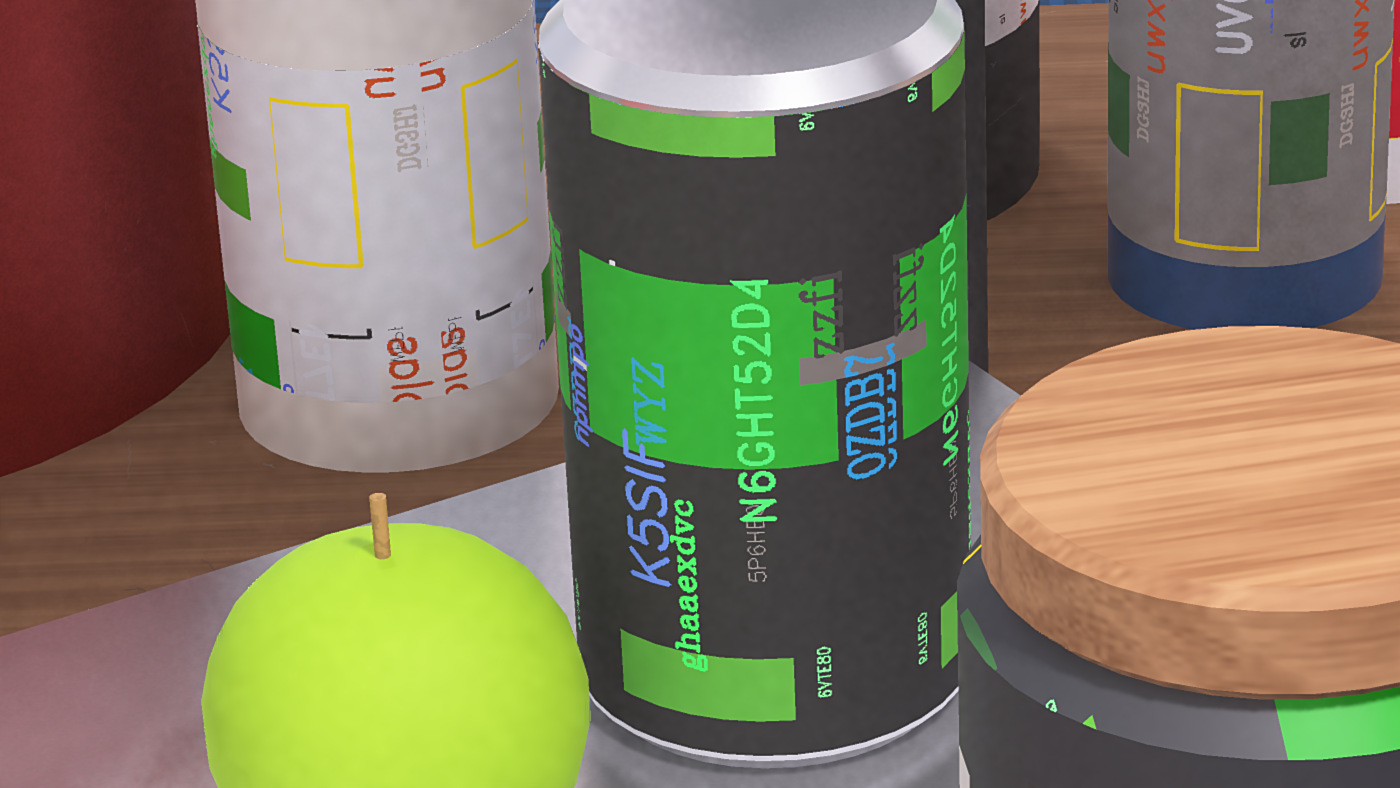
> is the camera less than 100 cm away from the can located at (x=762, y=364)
yes
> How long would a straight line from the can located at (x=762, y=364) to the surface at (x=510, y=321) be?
15.6 cm
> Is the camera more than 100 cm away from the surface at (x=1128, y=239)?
no
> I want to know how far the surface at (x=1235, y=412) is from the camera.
50.2 cm
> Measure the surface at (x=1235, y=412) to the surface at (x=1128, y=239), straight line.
31.9 cm
